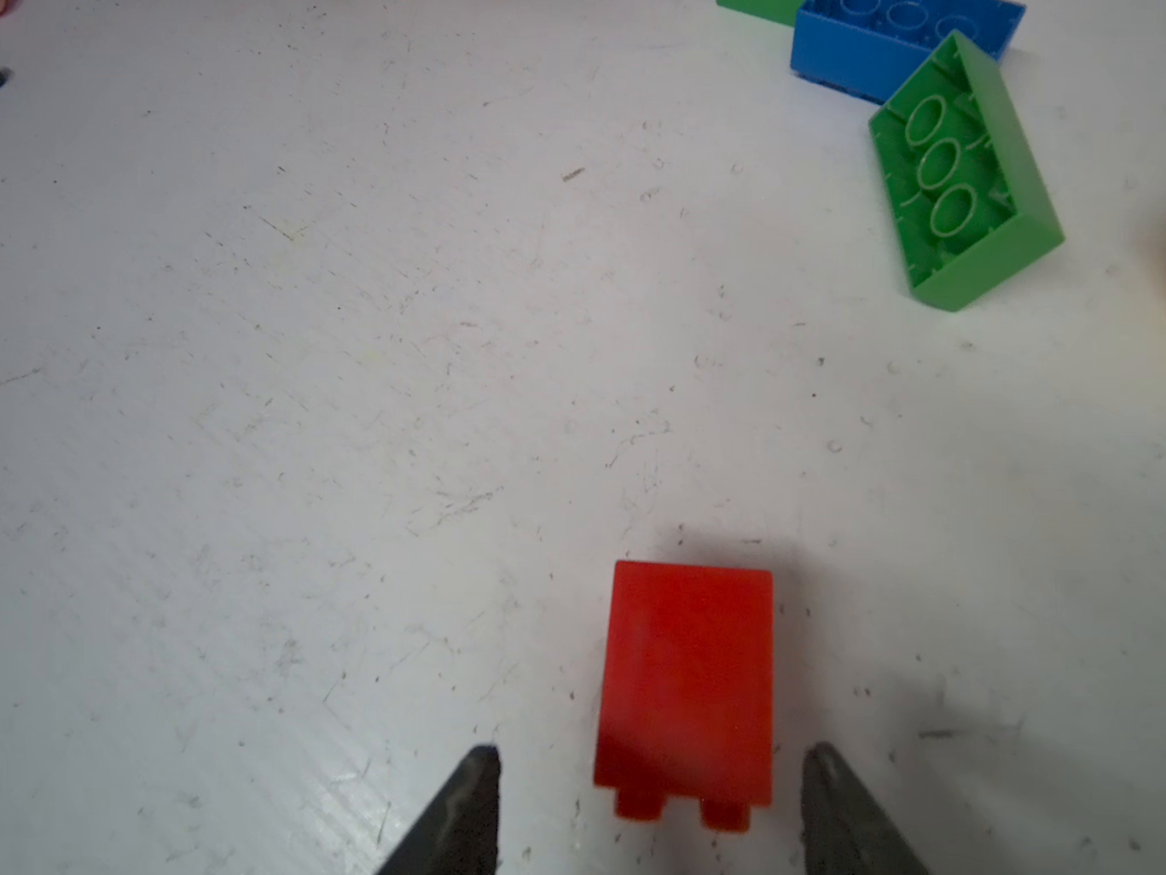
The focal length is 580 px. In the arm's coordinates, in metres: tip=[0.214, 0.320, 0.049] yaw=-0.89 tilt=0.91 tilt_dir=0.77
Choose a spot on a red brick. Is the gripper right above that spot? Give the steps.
Red brick: at (683, 677)
Going straight down, the gripper lands at: (659, 773)
Offset right in the picture: about 0.005 m
Offset up in the picture: about 0.014 m
Picture right, in the arm's axes = (cos(yaw), sin(yaw)) = (cos(-0.89), sin(-0.89)) = (0.629, -0.777)
Picture up, in the arm's axes = (-sin(yaw), cos(yaw)) = (0.777, 0.629)
Move = offset right * picture right + offset up * picture up = 0.005 * (0.629, -0.777) + 0.014 * (0.777, 0.629) = (0.014, 0.005) m
Target = tip + move = (0.214, 0.320) + (0.014, 0.005) = (0.228, 0.325) m
Distance to move = sqrt(0.014^2 + 0.005^2) = 0.015 m
Lined up (within 0.02 m)? 0.015 < 0.02, so yes
